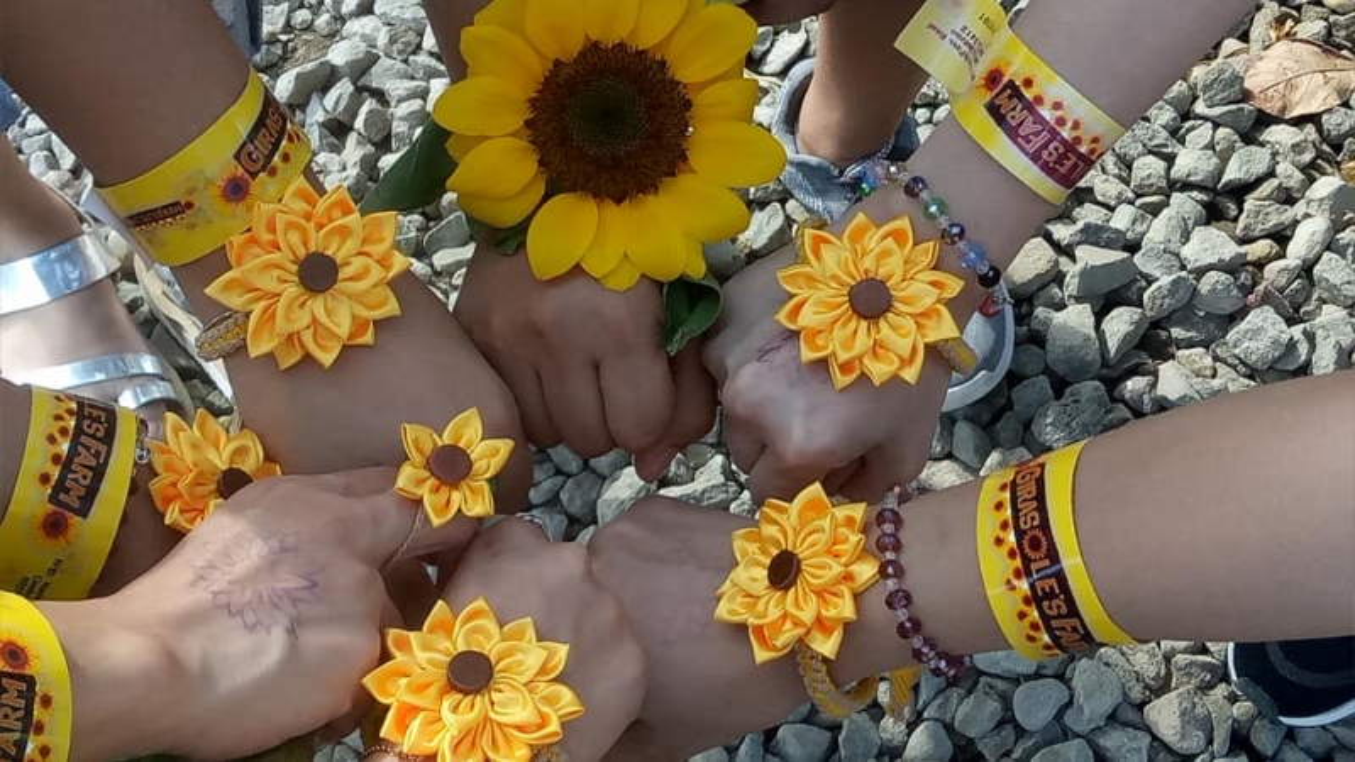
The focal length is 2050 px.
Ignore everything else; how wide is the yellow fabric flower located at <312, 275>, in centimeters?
5.8 cm.
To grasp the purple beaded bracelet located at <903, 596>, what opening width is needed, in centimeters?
0.8 cm.
